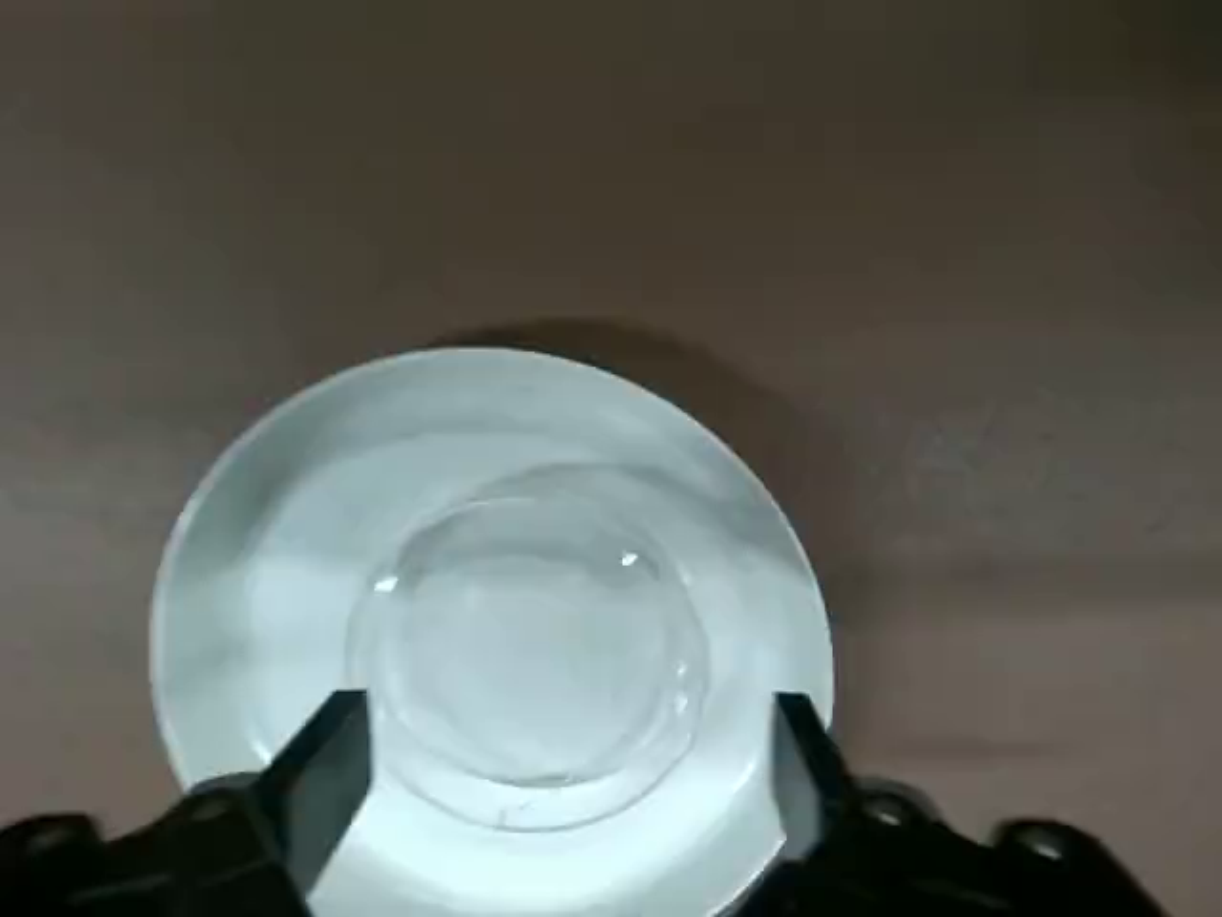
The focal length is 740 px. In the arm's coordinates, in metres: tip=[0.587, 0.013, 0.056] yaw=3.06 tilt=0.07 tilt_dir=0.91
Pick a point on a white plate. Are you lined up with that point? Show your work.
White plate: at (281, 535)
Spot straight below the gripper: (595, 613)
Offset right in the picture ≈ -0.086 m
Offset up in the picture ≈ 0.023 m
Picture right, in the arm's axes = (cos(yaw), sin(yaw)) = (cos(3.06), sin(3.06)) = (-0.997, 0.082)
Picture up, in the arm's axes = (-sin(yaw), cos(yaw)) = (-0.082, -0.997)
Move = offset right × picture right + offset up × picture up = -0.086 × (-0.997, 0.082) + 0.023 × (-0.082, -0.997) = (0.084, -0.030) m
New position = tip + move = (0.587, 0.013) + (0.084, -0.030) = (0.671, -0.017) m
Distance to move = √(0.084² + (-0.030)²) = 0.089 m
Lined up (within 0.02 m)? 0.089 ≥ 0.02, so no
